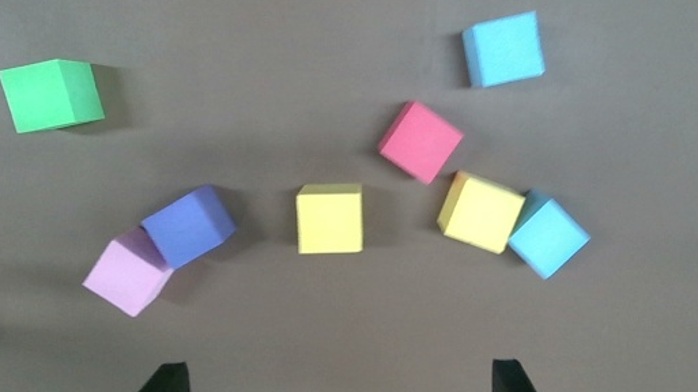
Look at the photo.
Which way, leftward or rightward in the camera's view, must the purple foam cube at <196, 222> be slid to knock into the pink block at <419, 140>? Answer in JSON. Answer: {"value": "rightward"}
Suppose the purple foam cube at <196, 222> and the pink block at <419, 140> swapped positions. From the camera's view, which side of the pink block at <419, 140> would the purple foam cube at <196, 222> sit on, right or left? Answer in JSON. Answer: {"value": "right"}
